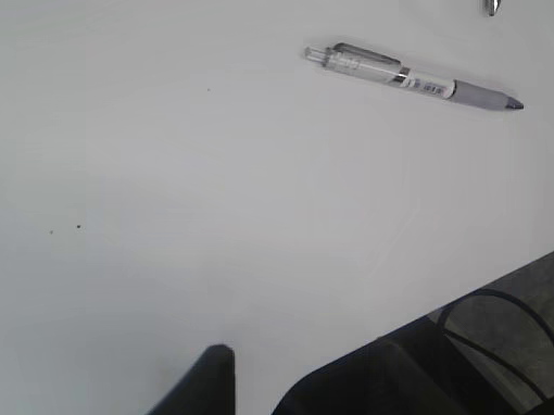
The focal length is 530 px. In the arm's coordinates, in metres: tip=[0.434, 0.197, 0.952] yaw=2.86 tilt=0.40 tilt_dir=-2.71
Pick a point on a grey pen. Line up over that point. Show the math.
Grey pen: pixel (351, 60)
Where the gripper would land: (197, 264)
Gap right in the image ~ 0.085 m
Gap up in the image ~ 0.115 m
Image right, in the arm's axes = (cos(yaw), sin(yaw)) = (cos(2.86), sin(2.86)) = (-0.961, 0.278)
Image up, in the arm's axes = (-sin(yaw), cos(yaw)) = (-0.278, -0.961)
Move = gap right * image right + gap up * image up = 0.085 * (-0.961, 0.278) + 0.115 * (-0.278, -0.961) = (-0.114, -0.087) m
New position = tip + move = (0.434, 0.197) + (-0.114, -0.087) = (0.320, 0.110) m
Distance to move = sqrt((-0.114)**2 + (-0.087)**2) = 0.143 m
Lined up to begin with (within 0.02 m)? 0.143 >= 0.02, so no
